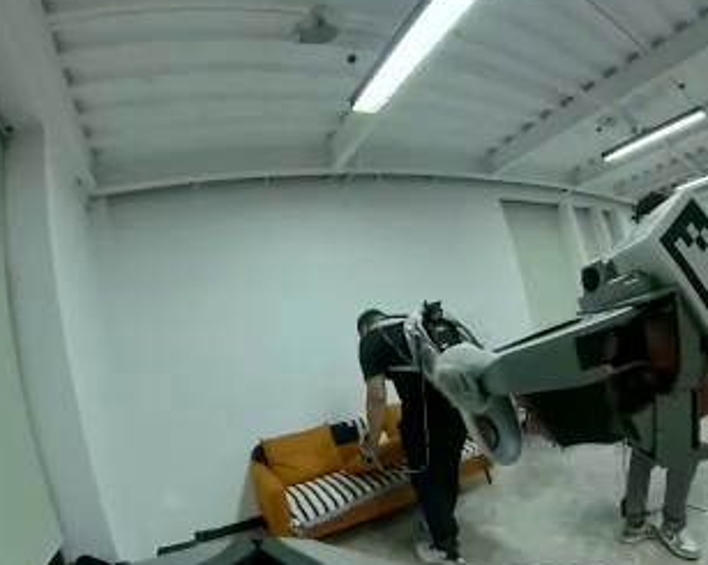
Prompt: Depth reading at the point at 109,496? Use meters. A rough figure will do. Number only.
Response: 1.1

Prompt: What's the z-distance of the point at 298,157 from the camera? Use meters. A rough figure will do. Number only.
Response: 3.0

Prompt: What distance separates the point at 3,296 from the camera? Use meters. A rough figure will do. Number only.
Response: 0.9

Prompt: Tell me how far into the scene the point at 42,157 sits, measured from the camera. Use meters. A rough figure will do. Number only.
Response: 1.2

Prompt: The point at 342,360 closer than the point at 93,190? Return a boolean.
Response: false

Prompt: If I'm looking through this camera, how far away is the point at 160,151? Use meters. A rough figure will do. Number only.
Response: 2.4

Prompt: How far from the point at 3,296 is the point at 298,157? Use meters. A rough figure will do. Number only.
Response: 2.5

